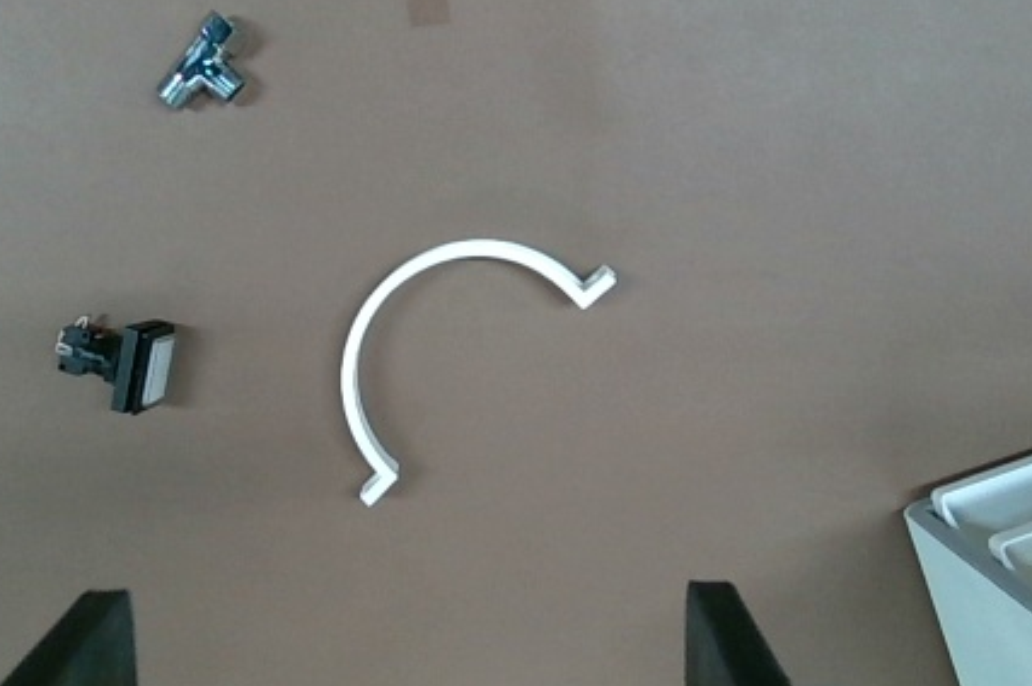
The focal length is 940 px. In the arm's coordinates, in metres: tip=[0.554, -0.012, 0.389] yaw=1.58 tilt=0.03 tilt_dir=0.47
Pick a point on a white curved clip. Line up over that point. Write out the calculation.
White curved clip: pixel (479, 247)
Going straight down, the gripper lands at: (447, 278)
Error right in the picture: about 0.019 m
Error up in the picture: about 0.019 m
Picture right, in the arm's axes = (cos(yaw), sin(yaw)) = (cos(1.58), sin(1.58)) = (-0.009, 1.000)
Picture up, in the arm's axes = (-sin(yaw), cos(yaw)) = (-1.000, -0.009)
Move = error right * picture right + error up * picture up = 0.019 * (-0.009, 1.000) + 0.019 * (-1.000, -0.009) = (-0.019, 0.019) m
Goal = tip + move = (0.554, -0.012) + (-0.019, 0.019) = (0.535, 0.007) m
Length of the move = sqrt((-0.019)^2 + 0.019^2) = 0.027 m
Already lined up (within 0.02 m)? 0.027 >= 0.02, so no
